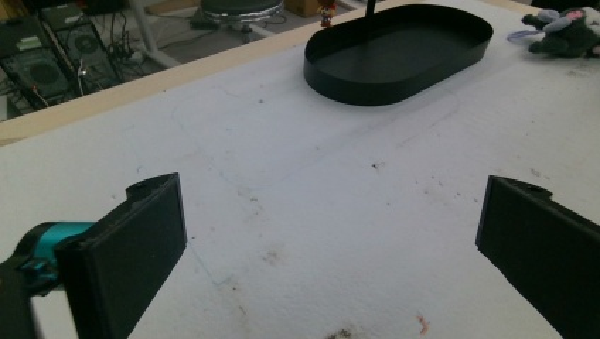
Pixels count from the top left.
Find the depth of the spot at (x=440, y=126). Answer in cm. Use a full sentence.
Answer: The spot at (x=440, y=126) lies at roughly 32.6cm from the camera.
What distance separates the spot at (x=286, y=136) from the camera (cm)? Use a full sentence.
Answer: The distance between the lens and the spot at (x=286, y=136) is 31.5cm.
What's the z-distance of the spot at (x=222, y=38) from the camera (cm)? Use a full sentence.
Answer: The spot at (x=222, y=38) has a depth from the camera of 192.0cm.
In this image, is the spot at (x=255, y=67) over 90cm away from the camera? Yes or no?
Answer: no
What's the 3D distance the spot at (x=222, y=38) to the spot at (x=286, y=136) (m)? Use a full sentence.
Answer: Measured point to point, the spot at (x=222, y=38) and the spot at (x=286, y=136) are 1.850m apart.
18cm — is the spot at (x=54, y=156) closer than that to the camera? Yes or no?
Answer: no
